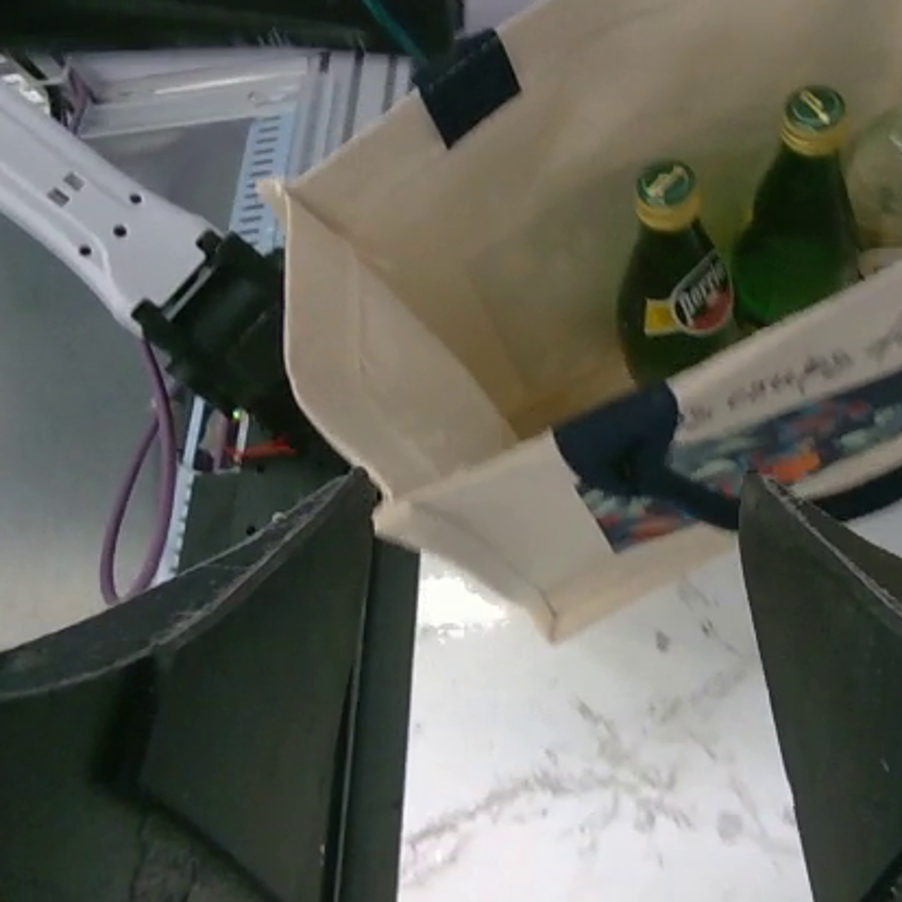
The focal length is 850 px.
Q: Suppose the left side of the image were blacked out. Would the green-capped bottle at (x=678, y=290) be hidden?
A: no
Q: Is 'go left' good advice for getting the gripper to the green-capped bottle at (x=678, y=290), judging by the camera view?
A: no
